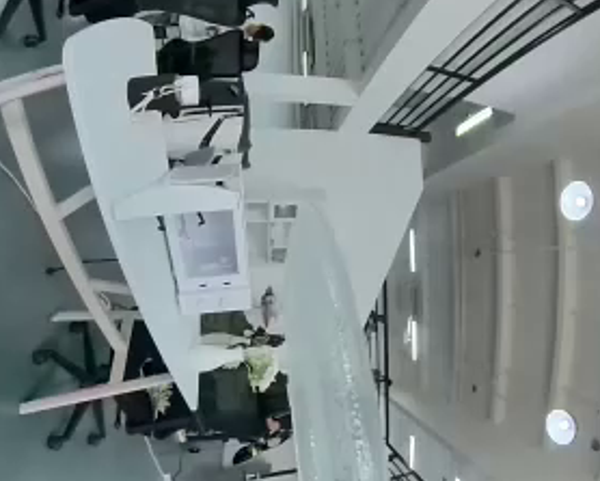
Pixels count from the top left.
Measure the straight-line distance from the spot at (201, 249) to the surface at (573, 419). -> 492 centimetres.
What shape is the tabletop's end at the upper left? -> The tabletop's end is rounded.
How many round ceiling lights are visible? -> There are two round ceiling lights.
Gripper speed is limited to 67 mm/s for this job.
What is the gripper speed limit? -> The gripper speed limit is 67 mm/s.
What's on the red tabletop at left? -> The tabletop is white, not red.
